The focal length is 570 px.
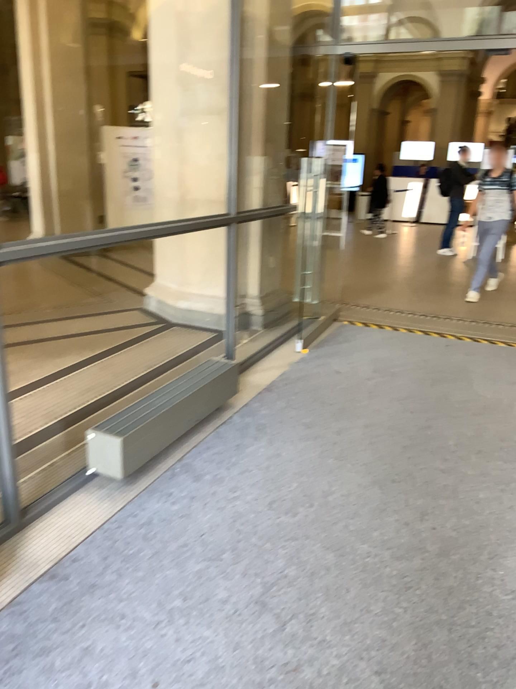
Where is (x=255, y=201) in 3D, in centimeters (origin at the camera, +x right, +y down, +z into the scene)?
(-3, -114, 465)

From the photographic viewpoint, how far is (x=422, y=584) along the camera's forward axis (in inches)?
85.2

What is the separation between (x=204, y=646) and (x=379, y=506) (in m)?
1.10

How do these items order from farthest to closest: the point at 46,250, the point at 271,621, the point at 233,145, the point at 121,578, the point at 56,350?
the point at 56,350, the point at 233,145, the point at 46,250, the point at 121,578, the point at 271,621

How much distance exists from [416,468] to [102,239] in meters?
1.93

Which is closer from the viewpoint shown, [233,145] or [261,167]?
[233,145]

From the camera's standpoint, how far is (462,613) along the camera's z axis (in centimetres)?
203

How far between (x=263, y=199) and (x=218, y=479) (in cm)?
265

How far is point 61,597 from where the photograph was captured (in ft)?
6.72

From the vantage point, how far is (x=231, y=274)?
4.00m

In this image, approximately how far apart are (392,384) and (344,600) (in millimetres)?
2253

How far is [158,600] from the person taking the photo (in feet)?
6.72

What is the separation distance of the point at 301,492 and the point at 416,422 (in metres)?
1.13

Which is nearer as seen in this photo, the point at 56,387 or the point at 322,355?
the point at 56,387

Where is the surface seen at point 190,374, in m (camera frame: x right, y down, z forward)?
(-0.40, 0.19, 3.37)

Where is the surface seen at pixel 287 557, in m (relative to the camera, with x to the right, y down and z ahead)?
(0.11, 0.85, 2.29)

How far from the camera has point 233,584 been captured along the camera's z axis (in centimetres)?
213

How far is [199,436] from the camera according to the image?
10.8 feet

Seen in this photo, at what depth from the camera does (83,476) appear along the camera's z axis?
2750 millimetres

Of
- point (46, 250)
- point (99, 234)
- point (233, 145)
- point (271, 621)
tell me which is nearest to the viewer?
point (271, 621)

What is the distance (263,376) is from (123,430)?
5.46 feet

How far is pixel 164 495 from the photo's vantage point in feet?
8.78
